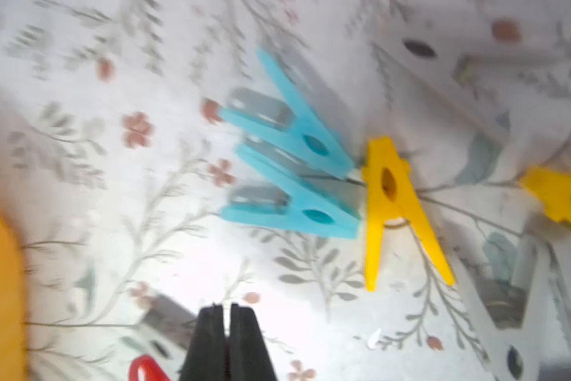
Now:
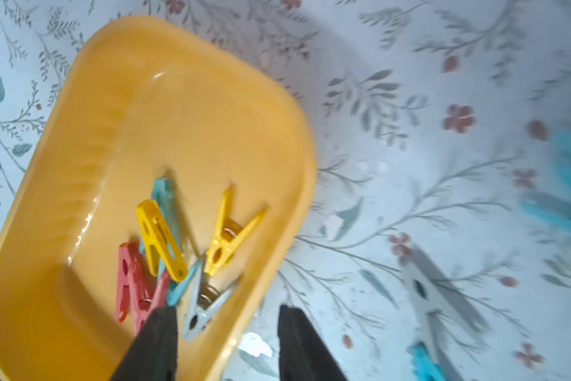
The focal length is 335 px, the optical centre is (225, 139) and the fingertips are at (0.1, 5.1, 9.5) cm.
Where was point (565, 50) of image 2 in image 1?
[201, 2]
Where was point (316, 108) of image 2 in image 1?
[10, 173]
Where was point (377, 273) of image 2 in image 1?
[136, 336]
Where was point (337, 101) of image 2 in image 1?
[25, 158]
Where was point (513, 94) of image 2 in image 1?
[174, 78]
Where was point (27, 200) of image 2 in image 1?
out of view
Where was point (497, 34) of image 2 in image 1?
[130, 13]
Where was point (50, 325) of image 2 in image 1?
out of view
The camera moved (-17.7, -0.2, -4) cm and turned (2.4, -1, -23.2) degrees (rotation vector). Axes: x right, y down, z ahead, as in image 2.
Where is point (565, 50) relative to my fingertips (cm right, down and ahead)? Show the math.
Match in image 1: (201, 2)
Lens distortion: small
With the camera's turn undone = (201, 2) rotated by (-2.4, 1, 23.2) degrees = (259, 20)
Shift in x = 259 − 565 = -306 px
Pixels from centre = 259 − 225 = 34 px
Depth = (focal length × move right − pixels from centre × move ahead) ÷ shift = (335 × (-17.7) − 34 × (-4)) ÷ (-306) = (-5929.5 − (-136)) ÷ (-306) = -5793.5 ÷ (-306) = 18.9 cm
Right of the camera ≈ 19.3 cm
Down from the camera ≈ -4.7 cm
Offset = (right, down, depth) − fingertips = (19.3, -4.7, 18.9) − (0.1, 5.1, 9.5) = (19.2, -9.8, 9.4) cm
Between the fingers? no
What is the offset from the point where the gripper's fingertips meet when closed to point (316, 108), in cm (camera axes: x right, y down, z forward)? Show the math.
Match in image 1: (10, 173)
Lens distortion: small
With the camera's turn undone = (10, 173) rotated by (-2.4, 1, 23.2) degrees = (19, 101)
Shift in x = 19 − 316 = -297 px
Pixels from centre = 19 − 225 = -206 px
Depth = (focal length × move right − pixels from centre × move ahead) ÷ shift = (335 × (-17.7) − (-206) × (-4)) ÷ (-297) = (-5929.5 − 824) ÷ (-297) = -6753.5 ÷ (-297) = 22.7 cm
Right of the camera = (x − centre x) × depth ÷ focal length = (316 − 225) × 22.7 ÷ 335 = 6.2 cm
Down from the camera = (y − centre y) × depth ÷ focal length = (108 − 139) × 22.7 ÷ 335 = -2.1 cm
Offset = (right, down, depth) − fingertips = (6.2, -2.1, 22.7) − (0.1, 5.1, 9.5) = (6.1, -7.2, 13.2) cm
Between the fingers? no
